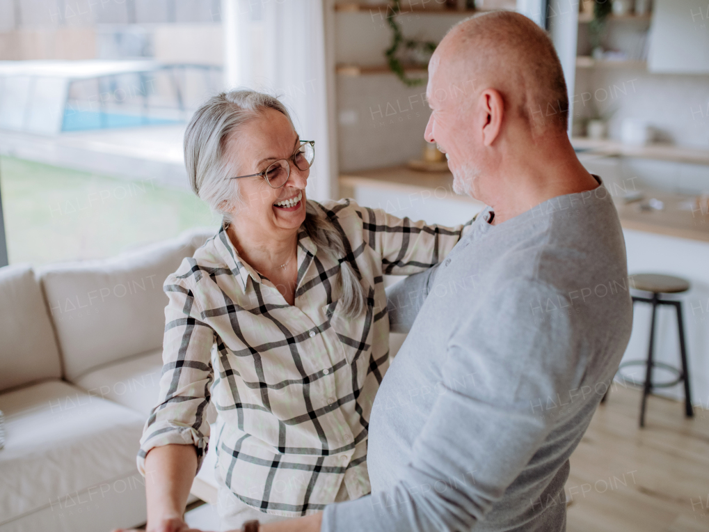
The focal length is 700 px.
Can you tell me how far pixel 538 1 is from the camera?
6.15m

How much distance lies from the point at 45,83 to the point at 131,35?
0.65m

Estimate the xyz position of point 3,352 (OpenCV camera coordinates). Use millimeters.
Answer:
(-1331, 329, 2675)

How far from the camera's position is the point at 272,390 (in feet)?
4.17

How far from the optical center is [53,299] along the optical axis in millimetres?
2844

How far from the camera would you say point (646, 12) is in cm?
570

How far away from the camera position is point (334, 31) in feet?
14.0

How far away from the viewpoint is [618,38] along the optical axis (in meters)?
6.14

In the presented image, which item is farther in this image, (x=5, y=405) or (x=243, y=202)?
(x=5, y=405)

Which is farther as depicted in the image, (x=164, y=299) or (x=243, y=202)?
(x=164, y=299)

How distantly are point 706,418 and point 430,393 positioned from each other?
2797mm

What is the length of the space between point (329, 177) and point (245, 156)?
10.2 feet

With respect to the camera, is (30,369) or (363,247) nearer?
(363,247)

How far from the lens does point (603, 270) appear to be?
0.86 metres

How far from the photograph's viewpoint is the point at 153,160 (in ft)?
15.2

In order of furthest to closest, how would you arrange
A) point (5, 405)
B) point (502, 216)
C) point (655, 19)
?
point (655, 19), point (5, 405), point (502, 216)

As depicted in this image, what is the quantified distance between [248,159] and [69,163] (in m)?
3.49

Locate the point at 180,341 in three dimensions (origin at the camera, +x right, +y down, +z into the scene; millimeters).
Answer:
(-284, 123, 1148)

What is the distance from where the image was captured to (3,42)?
3.36m

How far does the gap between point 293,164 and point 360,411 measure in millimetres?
495

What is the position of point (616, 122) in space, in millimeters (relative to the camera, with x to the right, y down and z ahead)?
(2398, -1313, 6339)

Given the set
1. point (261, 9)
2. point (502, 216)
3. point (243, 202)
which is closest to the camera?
point (502, 216)

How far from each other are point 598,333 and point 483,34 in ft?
1.39
